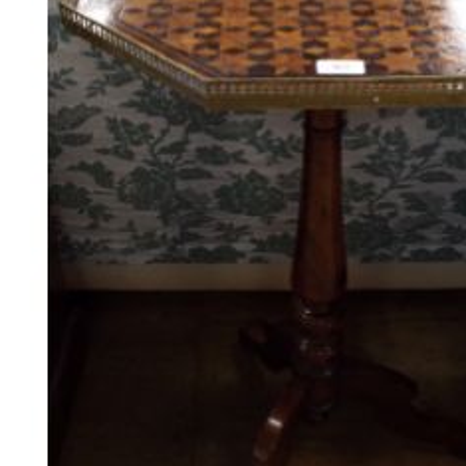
Operator: How far back from the lens is the wooden table base near (320, 346)?
A. 1.7 m
B. 1.0 m
Robot: A. 1.7 m
Operator: Camera distance of the turned wooden column near (320, 260)?
A. 1.7 m
B. 1.0 m
C. 0.6 m
Robot: A. 1.7 m
